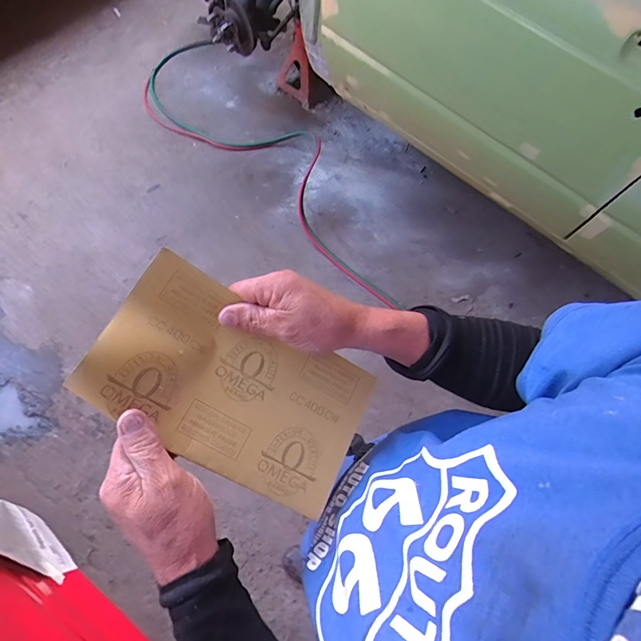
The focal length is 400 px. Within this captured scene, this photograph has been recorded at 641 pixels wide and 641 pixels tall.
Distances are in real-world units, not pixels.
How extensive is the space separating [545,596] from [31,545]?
0.857 meters

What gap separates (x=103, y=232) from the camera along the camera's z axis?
1708 millimetres

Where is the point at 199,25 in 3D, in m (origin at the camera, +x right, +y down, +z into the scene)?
(-0.687, -1.683, 2.273)

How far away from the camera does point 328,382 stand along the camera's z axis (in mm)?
375

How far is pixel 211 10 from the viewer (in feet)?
5.239

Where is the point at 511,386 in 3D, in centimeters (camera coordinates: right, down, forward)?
(17.5, 6.1, 36.7)

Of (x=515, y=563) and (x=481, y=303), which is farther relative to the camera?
(x=481, y=303)

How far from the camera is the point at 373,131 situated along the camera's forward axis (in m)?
2.000

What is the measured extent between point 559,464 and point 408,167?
1885mm

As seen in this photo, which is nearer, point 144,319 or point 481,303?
point 144,319

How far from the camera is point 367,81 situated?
1.246 metres

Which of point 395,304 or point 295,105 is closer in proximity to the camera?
point 395,304

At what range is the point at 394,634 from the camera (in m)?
0.211

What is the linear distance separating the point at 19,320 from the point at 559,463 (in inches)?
72.33

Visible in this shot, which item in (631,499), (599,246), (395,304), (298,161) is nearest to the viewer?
(631,499)

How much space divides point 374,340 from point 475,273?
1469 mm

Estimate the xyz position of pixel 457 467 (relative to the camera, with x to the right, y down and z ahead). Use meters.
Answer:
(0.088, 0.094, 0.255)

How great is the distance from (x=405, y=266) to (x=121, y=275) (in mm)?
1170

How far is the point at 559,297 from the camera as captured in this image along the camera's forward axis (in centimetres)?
163.6

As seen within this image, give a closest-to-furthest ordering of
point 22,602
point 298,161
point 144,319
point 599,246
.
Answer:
point 144,319
point 22,602
point 599,246
point 298,161

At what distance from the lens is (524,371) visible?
1.172 ft

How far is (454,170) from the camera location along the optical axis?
1374 millimetres

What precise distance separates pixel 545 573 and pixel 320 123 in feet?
7.070
